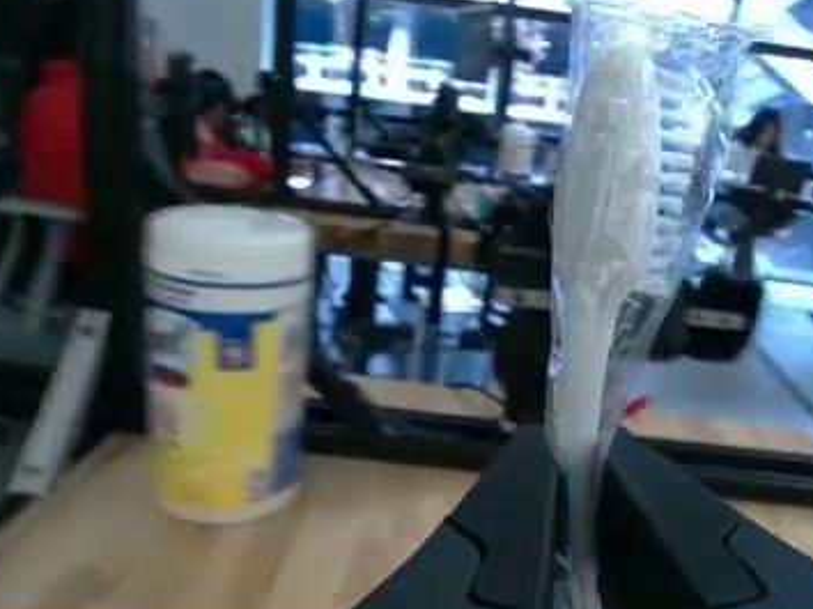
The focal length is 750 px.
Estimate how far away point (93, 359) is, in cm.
59.8
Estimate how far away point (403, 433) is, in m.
0.663
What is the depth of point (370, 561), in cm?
52.3
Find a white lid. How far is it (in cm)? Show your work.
Position in the image: (212, 242)
Edges: (145, 243), (313, 243)
Apparent size = 313 − 145 = 168 px
Physical size ≈ 10.7 cm
Distance from the camera = focal length × physical size ÷ apparent size = 750 × 10.7 ÷ 168 = 47.8 cm
